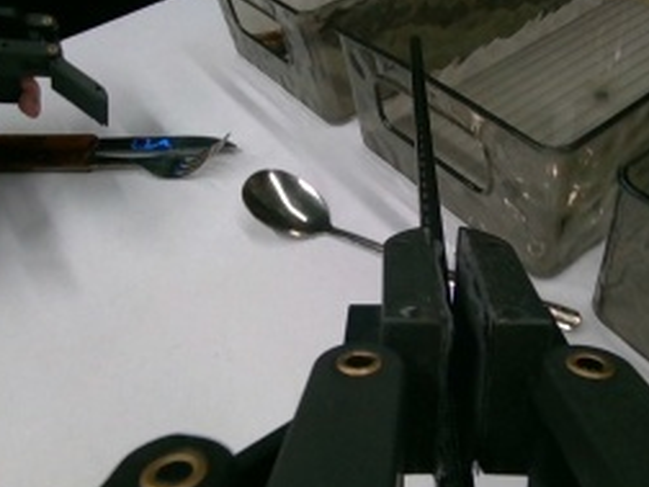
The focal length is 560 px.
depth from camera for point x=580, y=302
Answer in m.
Point x=580, y=302 lies at roughly 0.233 m from the camera.
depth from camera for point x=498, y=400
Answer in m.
Point x=498, y=400 lies at roughly 0.072 m from the camera.
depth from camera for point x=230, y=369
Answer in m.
Point x=230, y=369 lies at roughly 0.256 m from the camera.
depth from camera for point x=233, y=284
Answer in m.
Point x=233, y=284 lies at roughly 0.290 m from the camera.
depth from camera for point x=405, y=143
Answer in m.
Point x=405, y=143 lies at roughly 0.286 m from the camera.
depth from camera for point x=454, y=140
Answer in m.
Point x=454, y=140 lies at roughly 0.243 m from the camera.
